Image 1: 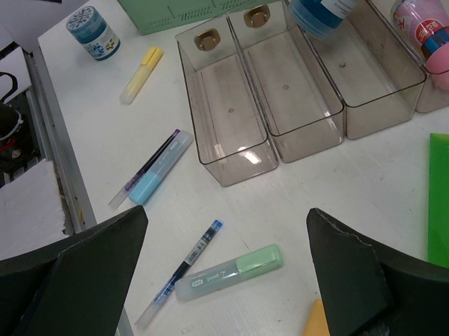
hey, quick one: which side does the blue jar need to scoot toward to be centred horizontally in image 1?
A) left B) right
A
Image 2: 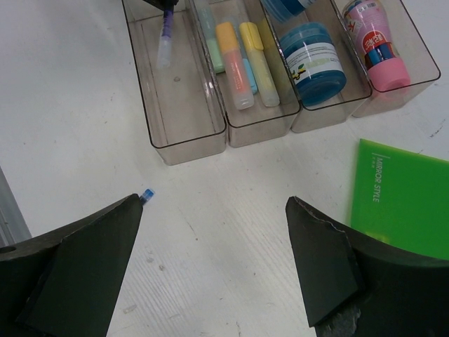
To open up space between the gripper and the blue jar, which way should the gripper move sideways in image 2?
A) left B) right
A
